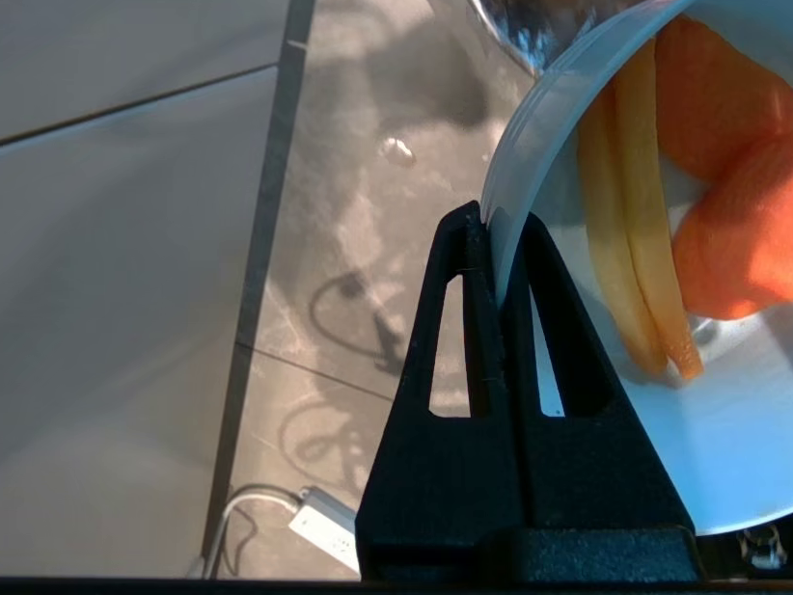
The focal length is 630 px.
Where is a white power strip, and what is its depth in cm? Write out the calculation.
Location: (321, 521)
Edge pixels: (319, 547), (346, 506)
Apparent size = sqrt((346 - 319)^2 + (547 - 506)^2) = 49 px
True size: about 6.5 cm
Distance from the camera = focal length * true size / apparent size = 630 * 6.5 / 49 = 83.6 cm
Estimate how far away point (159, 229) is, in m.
0.412
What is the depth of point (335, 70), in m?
0.598
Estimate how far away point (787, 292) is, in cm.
14.4
